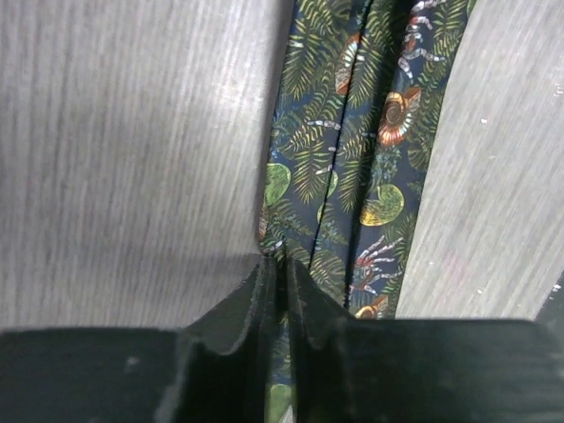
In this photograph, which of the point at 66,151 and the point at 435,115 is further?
the point at 435,115

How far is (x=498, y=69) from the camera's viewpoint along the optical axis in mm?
151

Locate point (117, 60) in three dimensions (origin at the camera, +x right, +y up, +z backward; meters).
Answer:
(-0.049, 0.045, -0.112)

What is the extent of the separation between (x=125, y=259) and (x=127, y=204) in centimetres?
2.1

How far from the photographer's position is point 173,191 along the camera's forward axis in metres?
0.131

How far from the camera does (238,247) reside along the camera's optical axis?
0.146 meters

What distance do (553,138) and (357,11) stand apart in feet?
0.396

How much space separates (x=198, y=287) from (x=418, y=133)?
0.102 metres

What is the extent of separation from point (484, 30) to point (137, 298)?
0.550 ft

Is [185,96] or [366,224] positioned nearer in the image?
[185,96]

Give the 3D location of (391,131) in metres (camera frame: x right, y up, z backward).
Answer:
(0.038, 0.028, -0.131)

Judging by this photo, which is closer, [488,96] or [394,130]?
[394,130]

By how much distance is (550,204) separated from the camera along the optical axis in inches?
7.45

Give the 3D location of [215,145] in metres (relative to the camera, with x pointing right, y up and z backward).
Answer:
(-0.023, 0.023, -0.129)

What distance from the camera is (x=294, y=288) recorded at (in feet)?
0.355

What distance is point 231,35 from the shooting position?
0.118m

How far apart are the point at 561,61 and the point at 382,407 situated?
187 millimetres

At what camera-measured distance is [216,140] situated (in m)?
0.128

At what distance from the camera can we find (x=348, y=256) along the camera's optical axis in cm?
15.0

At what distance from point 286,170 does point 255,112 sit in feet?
0.072

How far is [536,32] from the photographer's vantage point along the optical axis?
0.150m
